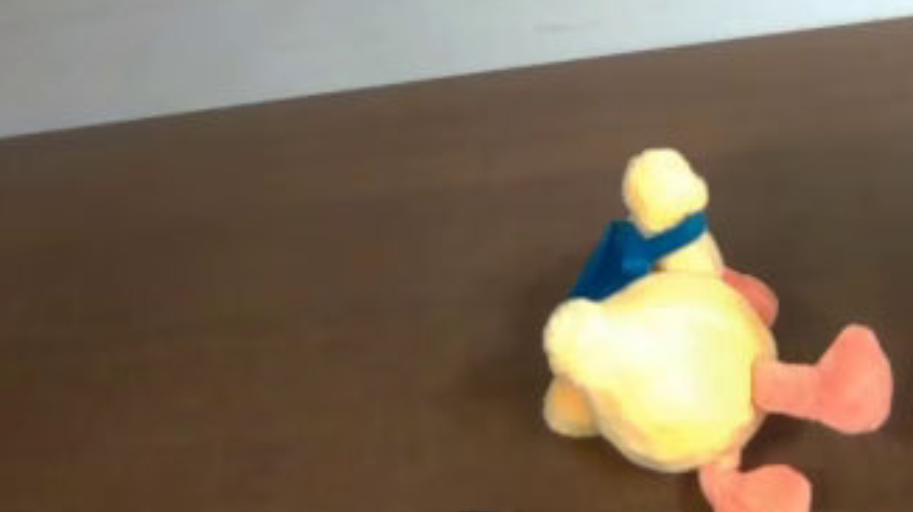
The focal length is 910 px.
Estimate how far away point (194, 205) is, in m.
0.537
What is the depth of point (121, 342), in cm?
43.2
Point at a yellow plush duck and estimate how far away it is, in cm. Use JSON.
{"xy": [673, 379], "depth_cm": 28.5}
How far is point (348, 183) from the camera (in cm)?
52.6
